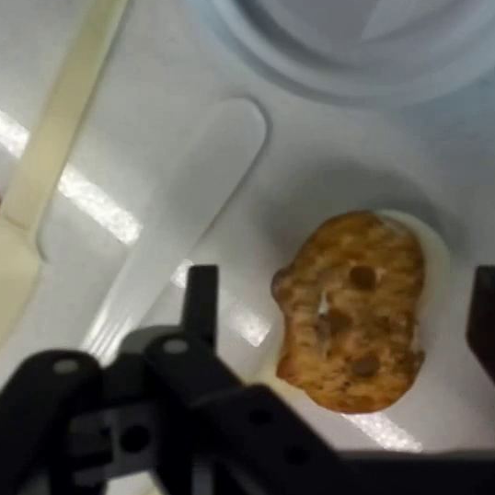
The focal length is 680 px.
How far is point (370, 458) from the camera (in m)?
0.10
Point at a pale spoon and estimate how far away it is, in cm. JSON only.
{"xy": [435, 255], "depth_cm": 17.8}
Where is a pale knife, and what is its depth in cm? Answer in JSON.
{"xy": [41, 173], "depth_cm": 18.7}
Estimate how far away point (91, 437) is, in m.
0.11
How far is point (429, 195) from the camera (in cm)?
18.2
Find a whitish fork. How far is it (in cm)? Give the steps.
Position in the image: (175, 228)
Endpoints: (146, 211), (196, 244)
Apparent span = sqrt((196 - 146)**2 + (244 - 211)**2) = 60 px
True span ~ 1.7 cm
Distance from the camera = focal length * true span / apparent span = 680 * 1.7 / 60 = 19.3 cm
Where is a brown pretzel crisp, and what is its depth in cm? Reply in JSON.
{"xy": [362, 315], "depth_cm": 18.1}
